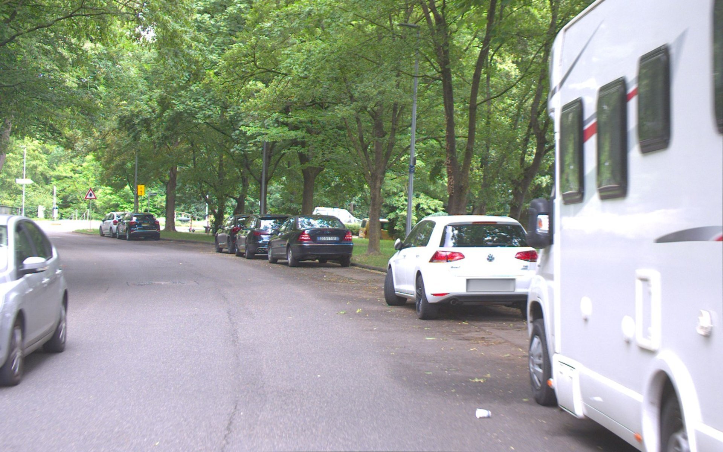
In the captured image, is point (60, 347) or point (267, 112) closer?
point (60, 347)

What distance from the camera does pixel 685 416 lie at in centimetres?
613

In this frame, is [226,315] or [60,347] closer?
[60,347]

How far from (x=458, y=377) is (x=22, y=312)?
3.93 metres

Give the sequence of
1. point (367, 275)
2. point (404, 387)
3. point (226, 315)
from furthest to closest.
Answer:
point (367, 275), point (226, 315), point (404, 387)

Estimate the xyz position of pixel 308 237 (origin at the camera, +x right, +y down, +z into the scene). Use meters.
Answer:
(-1.34, 0.41, 34.38)

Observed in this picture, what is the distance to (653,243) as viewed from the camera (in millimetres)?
6457

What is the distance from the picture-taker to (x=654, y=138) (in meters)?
6.30

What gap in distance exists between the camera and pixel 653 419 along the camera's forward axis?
632 cm

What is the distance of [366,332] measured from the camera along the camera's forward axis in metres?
16.2

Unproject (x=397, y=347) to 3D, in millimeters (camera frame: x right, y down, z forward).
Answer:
(427, 1394, 14417)

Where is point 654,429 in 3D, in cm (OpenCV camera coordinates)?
(145, 102, 635)

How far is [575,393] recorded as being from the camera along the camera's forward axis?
8188 mm

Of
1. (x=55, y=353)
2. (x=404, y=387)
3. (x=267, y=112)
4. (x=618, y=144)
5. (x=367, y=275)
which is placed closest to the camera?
(x=618, y=144)

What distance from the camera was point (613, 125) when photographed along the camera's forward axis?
7210 millimetres

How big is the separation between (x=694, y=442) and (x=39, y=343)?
283 inches

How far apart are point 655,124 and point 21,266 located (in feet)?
26.4

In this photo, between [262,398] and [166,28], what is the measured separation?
26667 mm

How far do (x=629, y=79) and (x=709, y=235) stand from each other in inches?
64.2

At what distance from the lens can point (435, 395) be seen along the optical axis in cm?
1081

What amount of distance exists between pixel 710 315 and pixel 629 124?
1970 mm

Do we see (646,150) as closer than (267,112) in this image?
Yes

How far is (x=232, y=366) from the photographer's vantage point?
1254 cm
